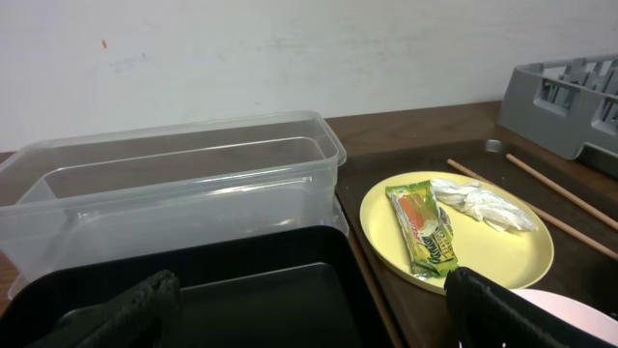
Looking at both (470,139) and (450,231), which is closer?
(450,231)

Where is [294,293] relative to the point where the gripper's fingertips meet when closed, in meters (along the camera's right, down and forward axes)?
(-0.014, 0.071, 0.180)

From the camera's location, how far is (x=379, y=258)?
30.2cm

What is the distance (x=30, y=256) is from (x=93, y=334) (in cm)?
27.7

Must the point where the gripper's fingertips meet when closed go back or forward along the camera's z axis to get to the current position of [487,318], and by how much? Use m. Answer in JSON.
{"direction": "back", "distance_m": 0.025}

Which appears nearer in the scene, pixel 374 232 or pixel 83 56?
pixel 374 232

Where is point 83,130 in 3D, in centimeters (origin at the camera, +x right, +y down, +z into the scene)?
(-39.9, -7.6, 54.3)

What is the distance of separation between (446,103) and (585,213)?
13.99 inches

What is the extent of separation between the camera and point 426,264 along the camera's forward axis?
0.951ft

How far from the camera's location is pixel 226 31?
0.510 metres

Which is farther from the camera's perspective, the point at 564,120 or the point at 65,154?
the point at 564,120

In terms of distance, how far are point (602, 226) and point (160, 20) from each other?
0.641 metres

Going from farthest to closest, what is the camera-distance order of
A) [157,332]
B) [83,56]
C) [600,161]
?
[83,56]
[600,161]
[157,332]

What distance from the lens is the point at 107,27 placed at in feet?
1.561

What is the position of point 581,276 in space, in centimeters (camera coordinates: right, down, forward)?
(24.5, 9.3, 28.2)

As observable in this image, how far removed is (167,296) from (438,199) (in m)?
0.342

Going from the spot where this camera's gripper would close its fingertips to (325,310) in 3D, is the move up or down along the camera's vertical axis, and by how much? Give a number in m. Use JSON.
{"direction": "down", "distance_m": 0.080}

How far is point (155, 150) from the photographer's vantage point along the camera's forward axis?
363 millimetres

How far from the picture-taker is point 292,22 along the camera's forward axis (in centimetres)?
52.1

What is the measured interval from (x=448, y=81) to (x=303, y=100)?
11.65 inches

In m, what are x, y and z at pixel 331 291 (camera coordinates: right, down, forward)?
(0.018, 0.103, 0.276)

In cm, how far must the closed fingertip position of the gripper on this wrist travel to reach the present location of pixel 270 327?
18.1

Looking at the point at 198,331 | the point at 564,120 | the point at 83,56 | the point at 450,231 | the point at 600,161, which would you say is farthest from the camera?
the point at 83,56

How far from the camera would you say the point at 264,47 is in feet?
1.748

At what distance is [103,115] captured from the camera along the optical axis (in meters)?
0.537

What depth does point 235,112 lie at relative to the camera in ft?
1.896

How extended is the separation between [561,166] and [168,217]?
51.4cm
